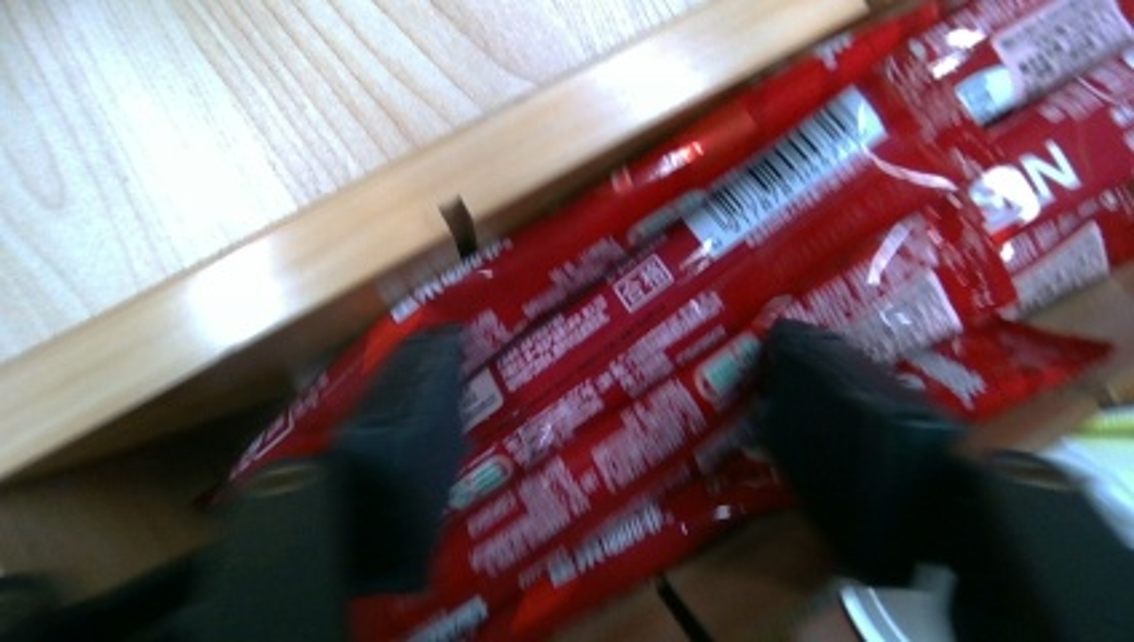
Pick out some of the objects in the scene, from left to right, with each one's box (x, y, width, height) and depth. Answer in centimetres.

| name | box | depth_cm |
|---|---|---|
| red plastic packet | [230, 3, 709, 478] | 8.9 |
| red plastic packet | [452, 332, 308, 187] | 9.5 |
| red plastic packet | [465, 62, 530, 379] | 9.8 |
| red plastic packet | [899, 321, 211, 99] | 9.2 |
| red plastic packet | [912, 0, 222, 123] | 10.5 |
| red plastic packet | [971, 51, 163, 262] | 10.4 |

